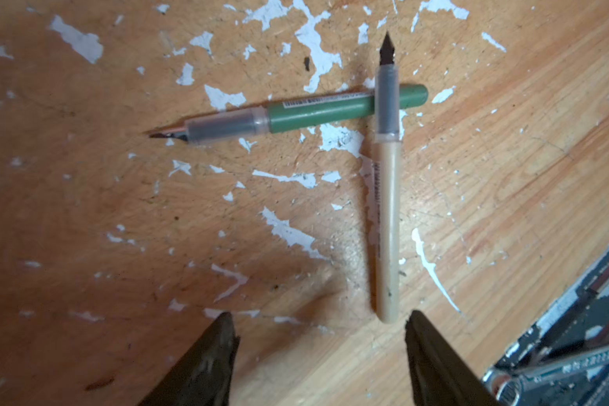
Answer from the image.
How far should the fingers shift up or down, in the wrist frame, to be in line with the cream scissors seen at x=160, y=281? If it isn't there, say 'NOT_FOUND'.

NOT_FOUND

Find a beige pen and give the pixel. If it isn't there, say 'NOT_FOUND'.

x=385, y=213

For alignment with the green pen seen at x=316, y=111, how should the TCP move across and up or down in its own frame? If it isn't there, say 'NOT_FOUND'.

0 mm to the left and 59 mm up

